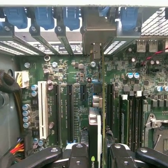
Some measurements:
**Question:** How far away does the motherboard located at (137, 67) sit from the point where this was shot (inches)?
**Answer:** 8.9 in

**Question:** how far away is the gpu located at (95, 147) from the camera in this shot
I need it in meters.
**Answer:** 0.126 m

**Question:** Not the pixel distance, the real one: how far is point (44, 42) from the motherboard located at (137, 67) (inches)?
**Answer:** 5.7 in

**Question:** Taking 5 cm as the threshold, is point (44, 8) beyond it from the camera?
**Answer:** yes

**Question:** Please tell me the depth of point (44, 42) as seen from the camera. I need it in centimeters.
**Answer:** 14.7 cm

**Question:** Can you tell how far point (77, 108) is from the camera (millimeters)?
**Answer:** 231 mm

